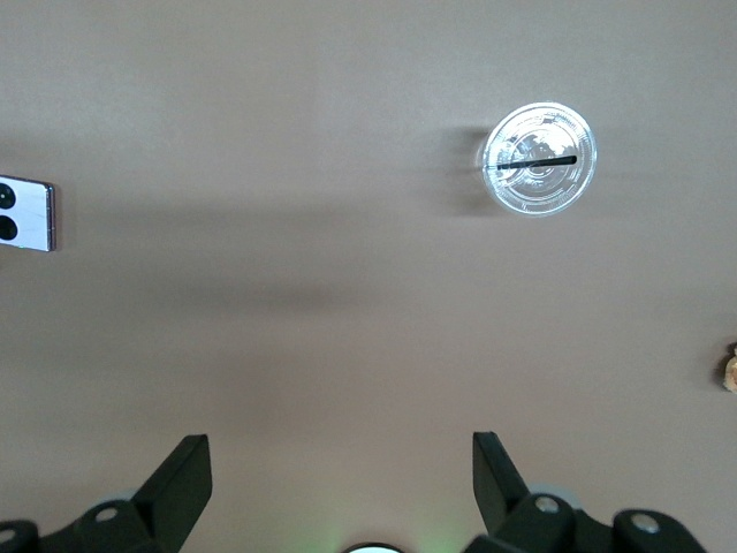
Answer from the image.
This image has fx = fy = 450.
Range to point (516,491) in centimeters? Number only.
11.4
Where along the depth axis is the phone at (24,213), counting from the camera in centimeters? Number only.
55.0
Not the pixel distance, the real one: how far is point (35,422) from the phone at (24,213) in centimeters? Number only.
31.5
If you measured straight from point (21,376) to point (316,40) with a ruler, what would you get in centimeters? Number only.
61.1
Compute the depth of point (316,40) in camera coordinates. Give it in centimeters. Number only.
49.4
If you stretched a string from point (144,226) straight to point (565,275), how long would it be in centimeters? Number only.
53.3
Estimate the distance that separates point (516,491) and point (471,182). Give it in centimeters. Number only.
45.3
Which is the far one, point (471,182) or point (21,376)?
point (21,376)
